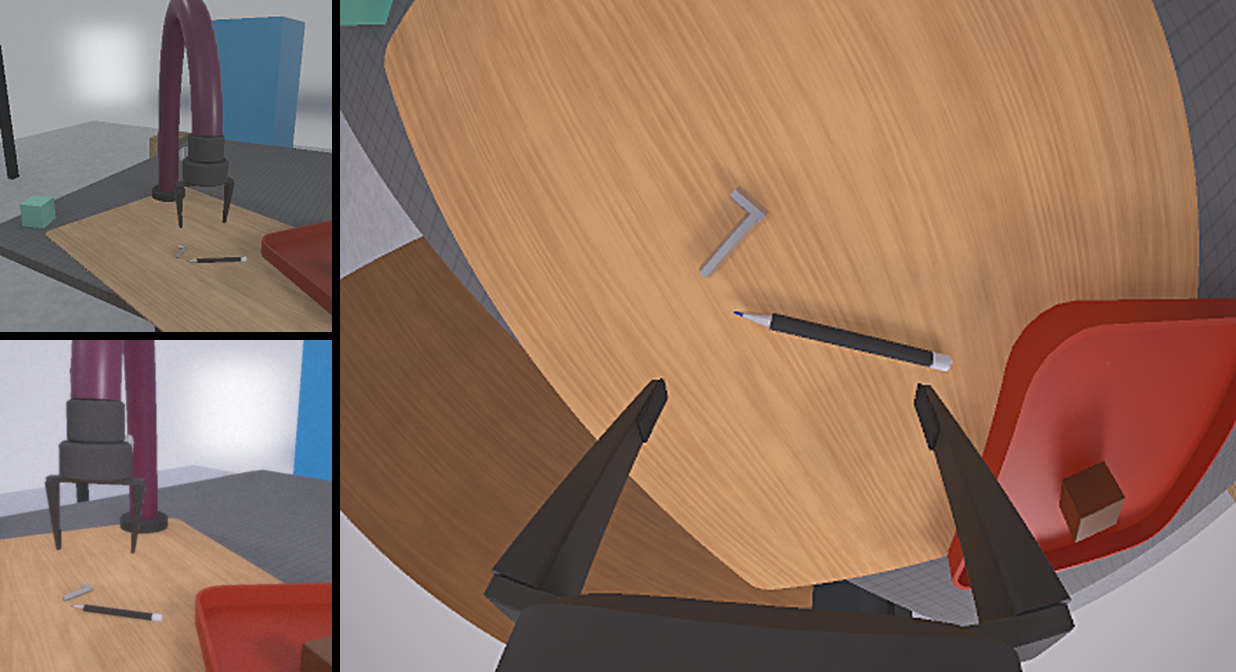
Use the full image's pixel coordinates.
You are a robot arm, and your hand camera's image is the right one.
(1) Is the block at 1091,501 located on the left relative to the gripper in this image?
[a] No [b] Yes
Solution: [a]
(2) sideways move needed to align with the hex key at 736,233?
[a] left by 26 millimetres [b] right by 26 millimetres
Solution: [a]
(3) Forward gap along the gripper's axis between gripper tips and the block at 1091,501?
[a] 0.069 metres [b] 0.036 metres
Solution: [b]
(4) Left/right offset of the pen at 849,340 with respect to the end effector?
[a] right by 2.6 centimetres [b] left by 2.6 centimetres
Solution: [a]
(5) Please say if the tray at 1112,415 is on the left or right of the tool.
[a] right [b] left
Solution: [a]
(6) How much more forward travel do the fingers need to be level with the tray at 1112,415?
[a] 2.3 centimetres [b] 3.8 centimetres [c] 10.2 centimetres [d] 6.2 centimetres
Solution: [d]
